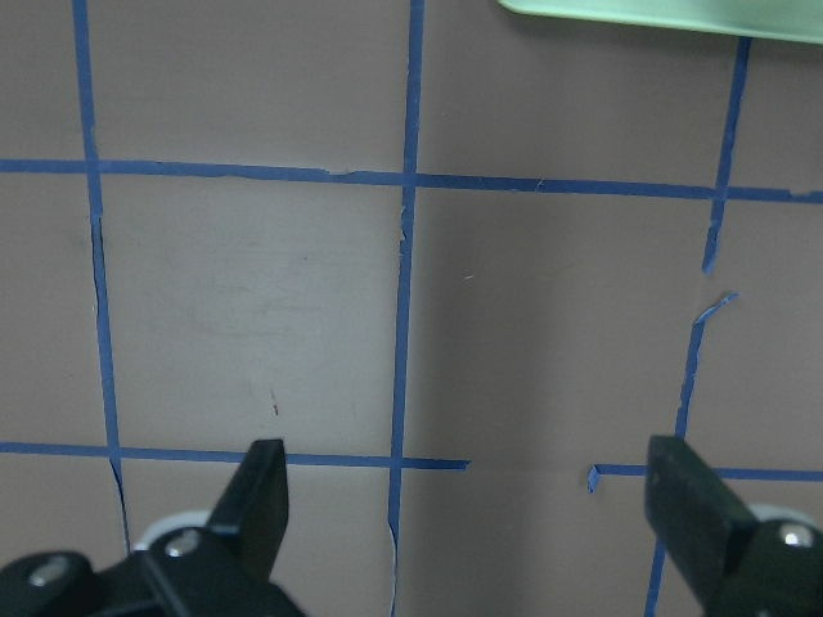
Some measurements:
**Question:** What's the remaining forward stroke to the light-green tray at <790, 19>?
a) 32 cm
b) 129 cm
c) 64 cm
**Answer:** a

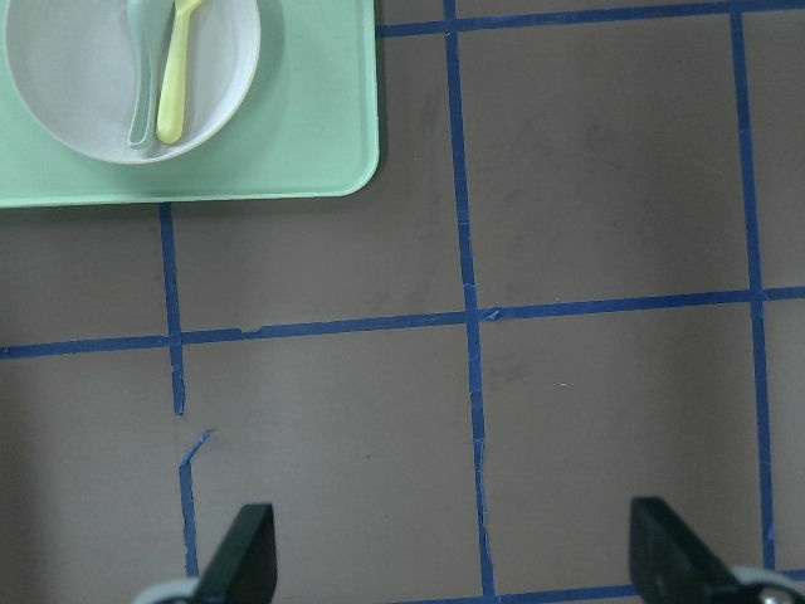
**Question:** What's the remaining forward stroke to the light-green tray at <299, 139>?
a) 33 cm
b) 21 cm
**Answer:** a

